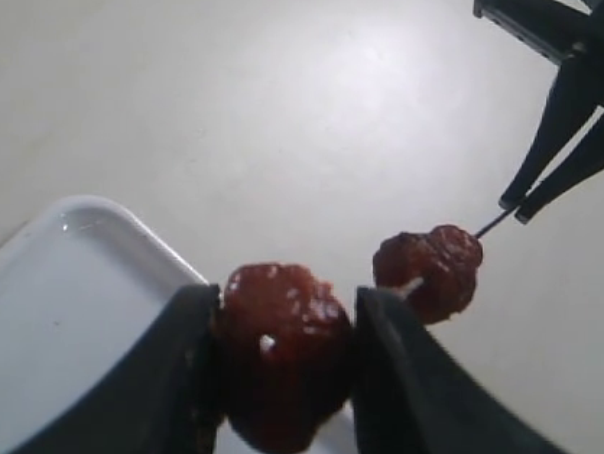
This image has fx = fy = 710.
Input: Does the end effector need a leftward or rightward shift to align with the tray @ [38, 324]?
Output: left
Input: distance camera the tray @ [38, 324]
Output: about 31.1 centimetres
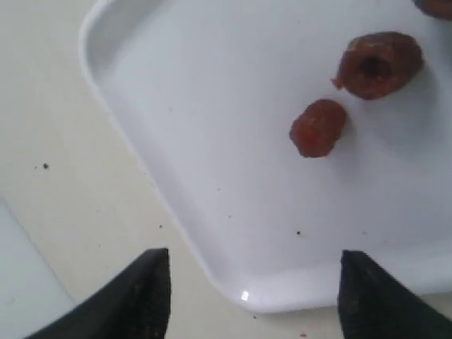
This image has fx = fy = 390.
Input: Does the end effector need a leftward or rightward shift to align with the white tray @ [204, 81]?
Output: left
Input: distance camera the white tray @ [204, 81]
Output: about 19.6 centimetres
